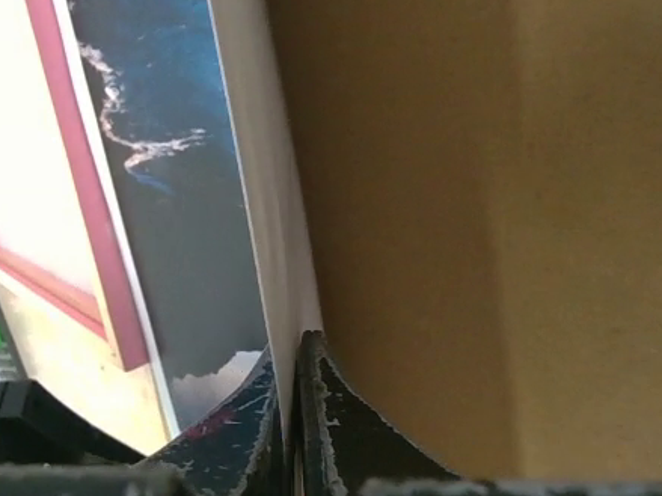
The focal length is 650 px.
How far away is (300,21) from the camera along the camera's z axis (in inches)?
7.53

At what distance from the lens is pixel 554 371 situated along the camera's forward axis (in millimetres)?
159

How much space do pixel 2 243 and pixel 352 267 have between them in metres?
0.536

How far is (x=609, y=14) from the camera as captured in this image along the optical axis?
12.3cm

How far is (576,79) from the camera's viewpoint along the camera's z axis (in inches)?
5.20

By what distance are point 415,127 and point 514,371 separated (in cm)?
6.8

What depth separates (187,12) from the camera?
226 mm

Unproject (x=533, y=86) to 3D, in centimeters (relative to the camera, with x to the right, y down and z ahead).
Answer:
(4.3, -3.4, 14.0)

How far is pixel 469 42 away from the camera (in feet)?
0.490

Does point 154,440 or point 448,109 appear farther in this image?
point 154,440

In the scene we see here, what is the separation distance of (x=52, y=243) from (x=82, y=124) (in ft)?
0.586

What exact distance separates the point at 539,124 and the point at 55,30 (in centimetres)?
26.6

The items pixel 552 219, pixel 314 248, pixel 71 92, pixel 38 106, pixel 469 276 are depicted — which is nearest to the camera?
pixel 552 219

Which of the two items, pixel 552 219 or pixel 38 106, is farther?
pixel 38 106

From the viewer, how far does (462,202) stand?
0.541ft

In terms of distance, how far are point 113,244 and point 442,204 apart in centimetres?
23.7

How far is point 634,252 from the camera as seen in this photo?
13.4cm

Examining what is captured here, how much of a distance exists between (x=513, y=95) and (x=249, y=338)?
16.2 cm

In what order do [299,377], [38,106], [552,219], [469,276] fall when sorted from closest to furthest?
[299,377] → [552,219] → [469,276] → [38,106]

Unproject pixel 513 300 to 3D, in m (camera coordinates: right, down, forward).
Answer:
(0.045, 0.013, 0.162)

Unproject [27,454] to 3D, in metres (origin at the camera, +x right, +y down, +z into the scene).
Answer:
(-0.141, 0.096, 0.297)

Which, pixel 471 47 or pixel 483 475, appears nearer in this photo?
pixel 471 47

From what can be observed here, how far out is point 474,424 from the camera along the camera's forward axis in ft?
0.612
